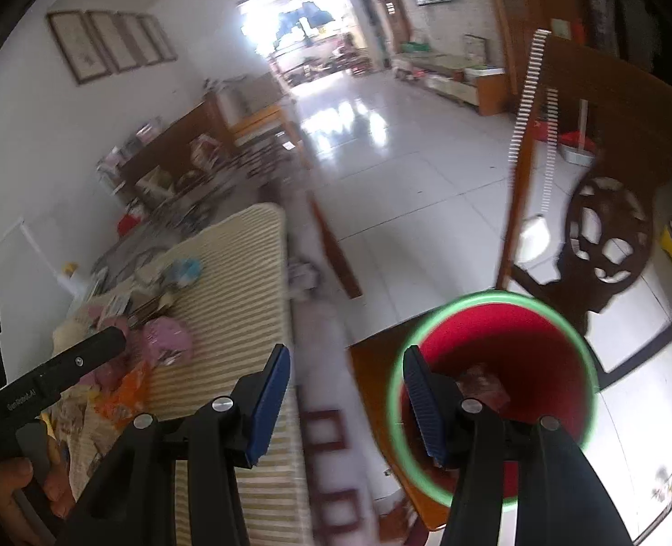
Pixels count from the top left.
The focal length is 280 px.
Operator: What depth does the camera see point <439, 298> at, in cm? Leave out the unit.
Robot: 105.3
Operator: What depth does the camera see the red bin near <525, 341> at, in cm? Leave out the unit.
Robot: 30.4
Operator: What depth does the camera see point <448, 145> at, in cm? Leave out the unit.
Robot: 170.4
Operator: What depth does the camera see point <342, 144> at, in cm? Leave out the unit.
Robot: 220.9
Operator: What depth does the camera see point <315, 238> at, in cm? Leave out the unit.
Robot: 38.4
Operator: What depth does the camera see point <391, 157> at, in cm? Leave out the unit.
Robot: 181.5
